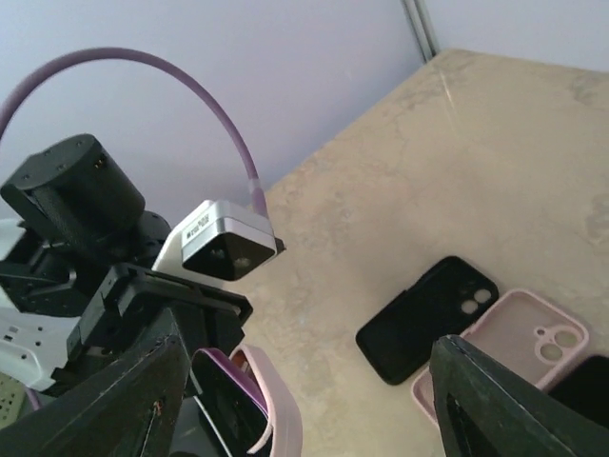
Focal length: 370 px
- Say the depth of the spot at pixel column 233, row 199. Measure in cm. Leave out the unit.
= 78.5
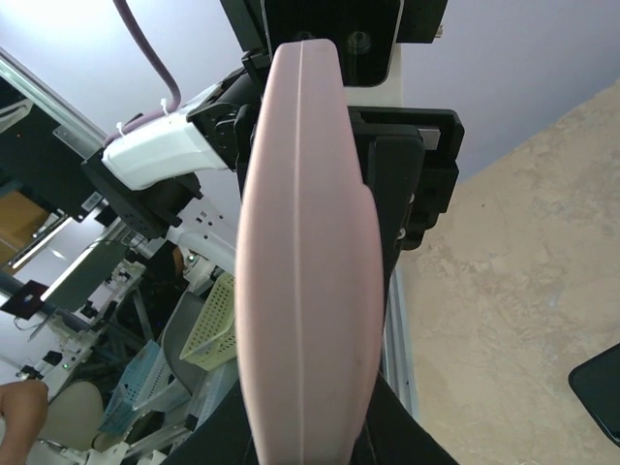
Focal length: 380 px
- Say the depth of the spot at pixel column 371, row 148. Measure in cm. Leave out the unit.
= 14.4
